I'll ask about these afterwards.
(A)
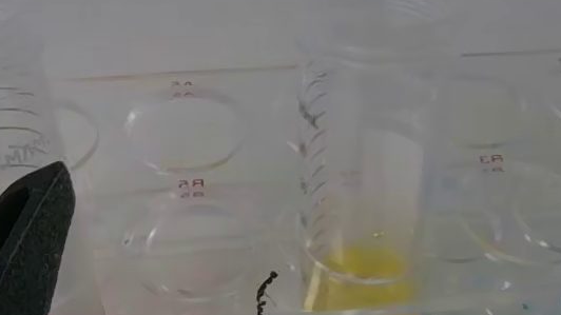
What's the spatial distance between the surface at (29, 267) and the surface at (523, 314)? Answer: About 0.176 m.
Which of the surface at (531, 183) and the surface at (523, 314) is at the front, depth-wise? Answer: Closer: the surface at (523, 314)
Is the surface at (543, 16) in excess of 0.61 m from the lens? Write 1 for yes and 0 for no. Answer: 0
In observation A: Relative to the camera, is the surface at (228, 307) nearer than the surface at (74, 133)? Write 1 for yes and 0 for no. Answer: 1
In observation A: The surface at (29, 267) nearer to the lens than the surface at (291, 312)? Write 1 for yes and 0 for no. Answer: 1
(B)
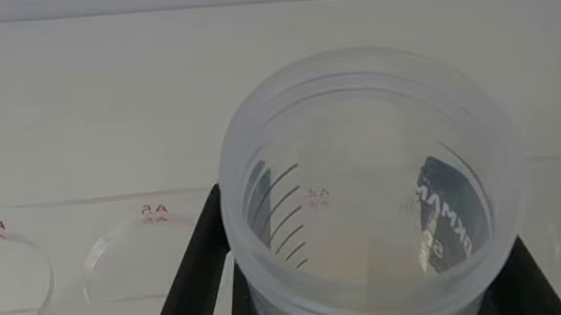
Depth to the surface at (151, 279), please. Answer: About 0.237 m.
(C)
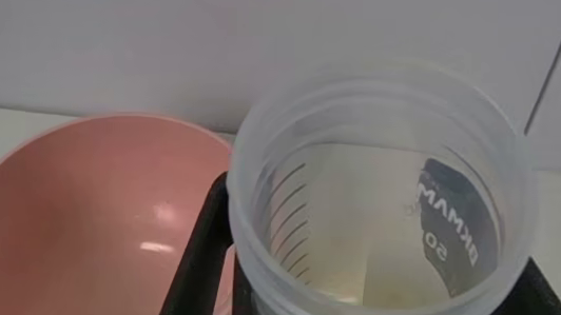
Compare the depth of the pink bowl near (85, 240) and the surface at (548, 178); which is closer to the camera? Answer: The closer one is the pink bowl near (85, 240).
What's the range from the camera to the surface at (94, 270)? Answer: It's about 0.386 m away.
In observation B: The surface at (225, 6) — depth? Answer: Approximately 0.331 m.
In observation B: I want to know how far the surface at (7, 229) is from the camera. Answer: It's 0.254 m away.
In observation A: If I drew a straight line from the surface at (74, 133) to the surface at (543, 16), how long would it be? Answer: The distance is about 0.234 m.
